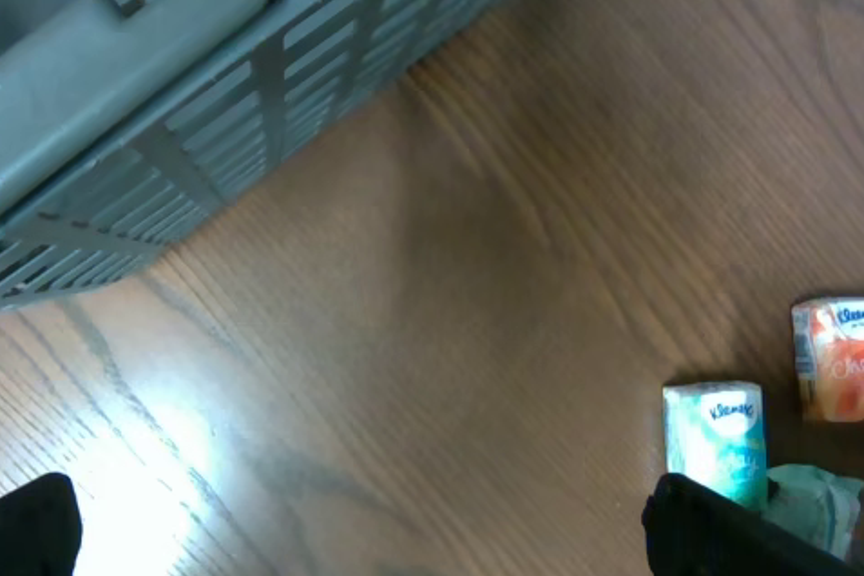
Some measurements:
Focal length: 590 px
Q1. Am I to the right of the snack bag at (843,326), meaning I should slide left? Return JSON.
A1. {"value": false}

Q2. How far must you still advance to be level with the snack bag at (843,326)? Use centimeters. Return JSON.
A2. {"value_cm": 24.2}

